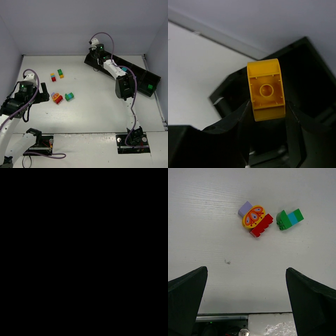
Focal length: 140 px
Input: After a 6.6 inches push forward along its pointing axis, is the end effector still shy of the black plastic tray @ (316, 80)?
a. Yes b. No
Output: b
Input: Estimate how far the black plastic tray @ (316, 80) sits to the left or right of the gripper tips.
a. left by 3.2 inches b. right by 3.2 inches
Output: b
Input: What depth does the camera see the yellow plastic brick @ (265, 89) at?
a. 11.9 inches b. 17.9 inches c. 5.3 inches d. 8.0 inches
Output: c
